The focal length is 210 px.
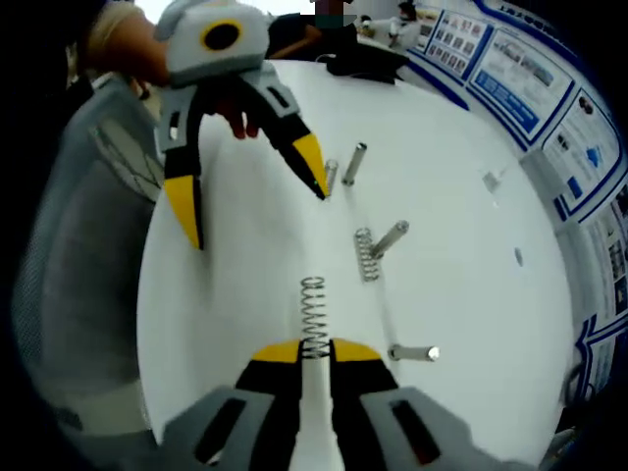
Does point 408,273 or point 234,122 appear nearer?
point 234,122

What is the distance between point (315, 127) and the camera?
28.9 centimetres

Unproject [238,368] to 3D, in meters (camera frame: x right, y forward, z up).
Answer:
(-0.065, 0.140, -0.105)

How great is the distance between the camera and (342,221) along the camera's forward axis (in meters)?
0.22

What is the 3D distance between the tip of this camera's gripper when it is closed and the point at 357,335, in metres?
0.06

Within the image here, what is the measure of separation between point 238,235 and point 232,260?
0.03m

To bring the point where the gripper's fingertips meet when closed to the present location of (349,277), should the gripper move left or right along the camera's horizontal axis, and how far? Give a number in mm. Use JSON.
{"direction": "right", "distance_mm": 27}

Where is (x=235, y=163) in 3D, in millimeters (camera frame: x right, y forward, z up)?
(-102, 231, 99)

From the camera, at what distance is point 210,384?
128mm

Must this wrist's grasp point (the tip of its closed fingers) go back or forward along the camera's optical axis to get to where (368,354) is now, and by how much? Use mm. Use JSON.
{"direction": "back", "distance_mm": 43}

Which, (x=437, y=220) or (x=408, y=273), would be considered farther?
(x=437, y=220)

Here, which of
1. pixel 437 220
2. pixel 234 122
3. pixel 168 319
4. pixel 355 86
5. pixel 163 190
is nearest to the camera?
pixel 168 319

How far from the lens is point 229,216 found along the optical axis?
198mm

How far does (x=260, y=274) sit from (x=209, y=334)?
73 millimetres

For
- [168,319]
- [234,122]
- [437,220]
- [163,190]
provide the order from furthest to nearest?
[437,220], [163,190], [234,122], [168,319]

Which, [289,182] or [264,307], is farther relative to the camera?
[289,182]

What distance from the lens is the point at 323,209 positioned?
22.0 centimetres

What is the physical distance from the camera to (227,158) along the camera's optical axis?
233mm

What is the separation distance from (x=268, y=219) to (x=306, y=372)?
149mm

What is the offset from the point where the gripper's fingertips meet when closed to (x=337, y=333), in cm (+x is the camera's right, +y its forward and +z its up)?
(1.3, 4.2, -1.7)

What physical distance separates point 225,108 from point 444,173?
34.9 centimetres

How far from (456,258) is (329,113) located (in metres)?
0.31

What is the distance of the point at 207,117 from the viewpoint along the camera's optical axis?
27.2 centimetres

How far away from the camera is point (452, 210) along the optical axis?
0.26 meters

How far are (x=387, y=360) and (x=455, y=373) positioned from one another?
10.1cm

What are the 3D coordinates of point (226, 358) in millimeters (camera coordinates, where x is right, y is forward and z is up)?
(-77, 142, -98)

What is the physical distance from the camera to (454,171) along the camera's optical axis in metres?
0.32
